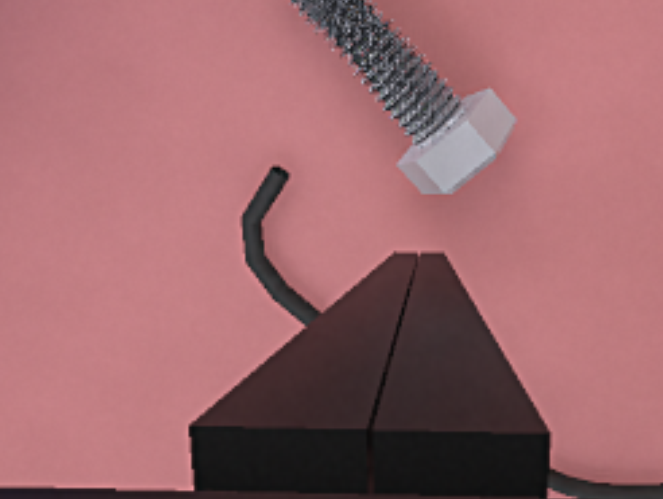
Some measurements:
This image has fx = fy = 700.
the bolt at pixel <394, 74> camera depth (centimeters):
14.9
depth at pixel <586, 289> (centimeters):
18.2
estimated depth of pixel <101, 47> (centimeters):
17.8
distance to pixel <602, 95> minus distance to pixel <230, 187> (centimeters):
-2.7
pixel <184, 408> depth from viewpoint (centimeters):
21.7
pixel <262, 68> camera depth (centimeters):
17.3
